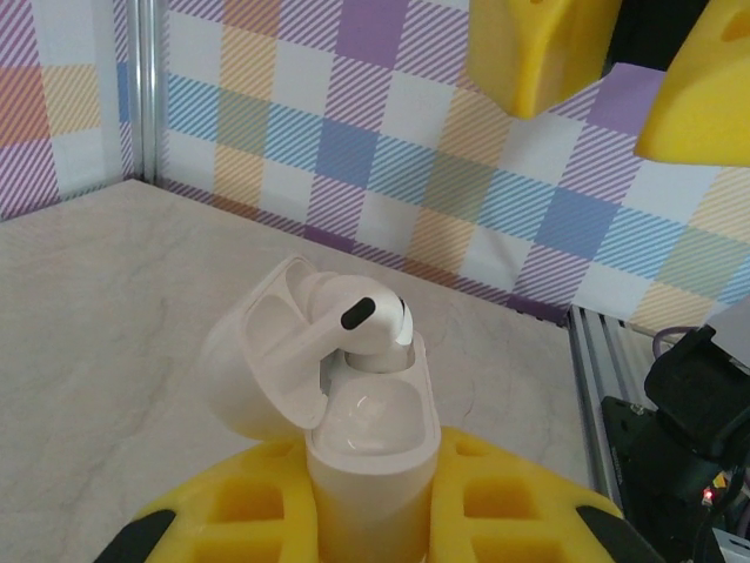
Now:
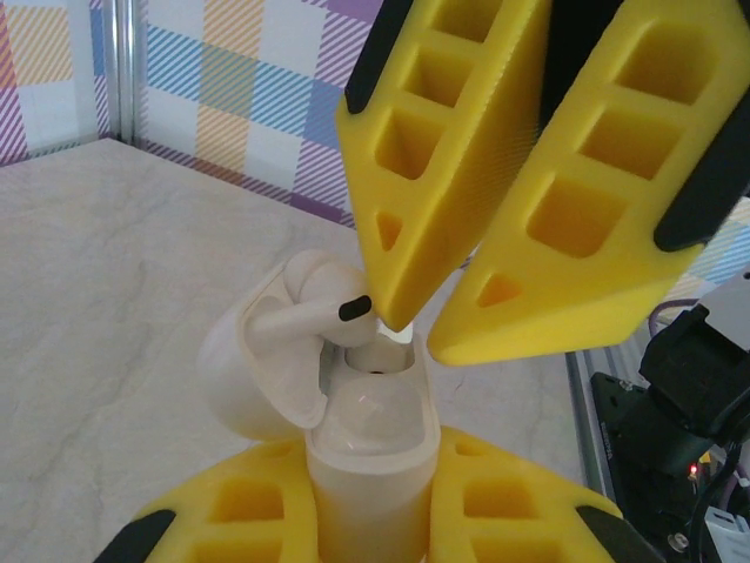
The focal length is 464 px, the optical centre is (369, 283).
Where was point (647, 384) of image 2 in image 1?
[655, 407]
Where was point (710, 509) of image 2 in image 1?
[725, 534]
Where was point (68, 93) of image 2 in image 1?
[96, 139]
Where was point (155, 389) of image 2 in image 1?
[176, 420]
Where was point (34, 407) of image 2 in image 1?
[64, 439]
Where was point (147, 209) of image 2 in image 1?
[168, 246]
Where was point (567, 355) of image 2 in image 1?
[577, 380]
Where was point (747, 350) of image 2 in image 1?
[748, 374]
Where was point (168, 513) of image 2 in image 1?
on the gripper
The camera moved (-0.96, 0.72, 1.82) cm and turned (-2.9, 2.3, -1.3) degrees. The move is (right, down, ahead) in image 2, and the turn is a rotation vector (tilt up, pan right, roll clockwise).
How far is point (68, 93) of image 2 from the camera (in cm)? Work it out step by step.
Same point in image 1: (96, 139)
Lens distortion: small
Without the rotation = (96, 139) rotated by (2.9, -2.3, 1.3) degrees = (69, 102)
Parallax in y = 102 - 93 = 9 px, too small to triangulate
Depth by eye ≈ 63.6 cm
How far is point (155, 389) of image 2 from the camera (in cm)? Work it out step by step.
Same point in image 1: (176, 420)
Lens distortion: small
Without the rotation = (176, 420) rotated by (2.9, -2.3, 1.3) degrees = (154, 392)
Parallax in y = 392 - 389 = 3 px, too small to triangulate
Depth by eye ≈ 34.9 cm
